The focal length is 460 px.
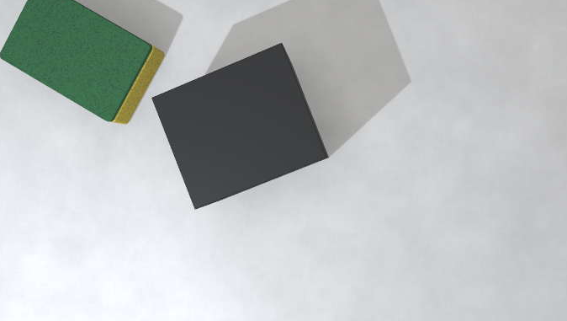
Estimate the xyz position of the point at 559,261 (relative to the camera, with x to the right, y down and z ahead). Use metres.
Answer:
(0.226, 0.082, 0.364)

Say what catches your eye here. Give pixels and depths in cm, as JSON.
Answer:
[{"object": "sponge", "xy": [81, 55], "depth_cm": 37.6}, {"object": "box", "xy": [240, 126], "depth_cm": 32.0}]

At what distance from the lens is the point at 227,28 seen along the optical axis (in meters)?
0.395

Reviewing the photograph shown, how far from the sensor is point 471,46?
37.2cm

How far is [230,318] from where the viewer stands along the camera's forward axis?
0.396 m

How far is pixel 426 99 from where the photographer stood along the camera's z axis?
0.376 m

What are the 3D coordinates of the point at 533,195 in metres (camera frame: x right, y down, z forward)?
(0.205, 0.029, 0.366)

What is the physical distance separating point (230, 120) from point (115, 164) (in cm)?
14.5

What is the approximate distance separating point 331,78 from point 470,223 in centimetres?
16.7

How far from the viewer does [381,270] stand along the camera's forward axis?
381mm

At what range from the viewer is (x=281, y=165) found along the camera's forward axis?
317 mm

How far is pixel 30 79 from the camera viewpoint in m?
0.417

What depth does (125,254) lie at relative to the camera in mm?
407

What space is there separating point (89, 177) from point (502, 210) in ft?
1.168

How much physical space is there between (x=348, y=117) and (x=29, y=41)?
27.0 cm
